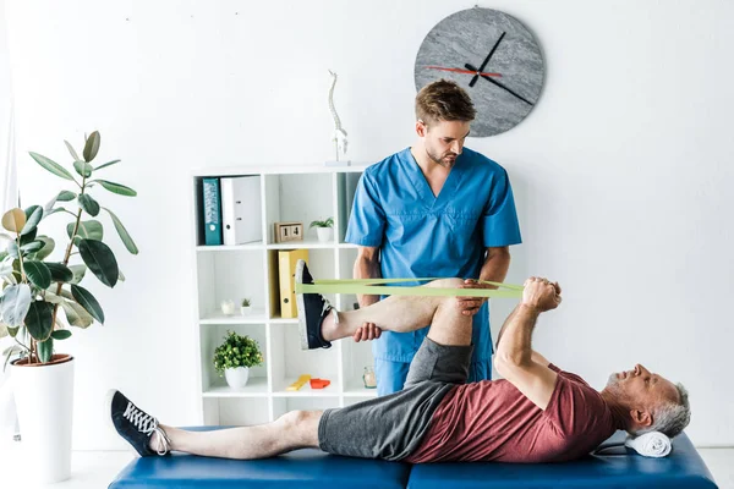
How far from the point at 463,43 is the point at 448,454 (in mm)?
1805

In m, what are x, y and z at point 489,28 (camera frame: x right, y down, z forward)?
(0.48, -0.84, 3.56)

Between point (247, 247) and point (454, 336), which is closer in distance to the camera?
point (454, 336)

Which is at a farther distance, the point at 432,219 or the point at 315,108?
the point at 315,108

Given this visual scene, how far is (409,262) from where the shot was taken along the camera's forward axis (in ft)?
9.35

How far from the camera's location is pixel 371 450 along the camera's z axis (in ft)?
7.86

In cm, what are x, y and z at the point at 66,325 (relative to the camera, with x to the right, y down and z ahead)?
(-131, 35, 400)

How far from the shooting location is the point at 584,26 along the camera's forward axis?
356 cm

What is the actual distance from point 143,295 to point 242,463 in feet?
5.36

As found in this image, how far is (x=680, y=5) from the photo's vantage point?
11.5 ft

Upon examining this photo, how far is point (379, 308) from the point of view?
2.63 metres

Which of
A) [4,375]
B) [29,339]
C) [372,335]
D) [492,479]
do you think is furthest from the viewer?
[4,375]

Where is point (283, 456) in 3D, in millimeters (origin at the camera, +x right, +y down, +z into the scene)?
(-224, 568, 2461)

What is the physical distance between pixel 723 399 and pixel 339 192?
175 cm

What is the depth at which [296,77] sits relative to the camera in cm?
371

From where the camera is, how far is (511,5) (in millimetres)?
3570

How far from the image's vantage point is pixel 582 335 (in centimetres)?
370

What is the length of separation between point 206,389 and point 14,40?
1654mm

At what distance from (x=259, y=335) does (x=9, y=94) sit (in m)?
1.52

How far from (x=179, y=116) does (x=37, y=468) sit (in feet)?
4.88

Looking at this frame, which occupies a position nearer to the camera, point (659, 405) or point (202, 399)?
point (659, 405)

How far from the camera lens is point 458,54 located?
3.59 metres

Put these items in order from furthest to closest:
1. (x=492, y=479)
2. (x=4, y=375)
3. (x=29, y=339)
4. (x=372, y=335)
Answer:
1. (x=4, y=375)
2. (x=29, y=339)
3. (x=372, y=335)
4. (x=492, y=479)
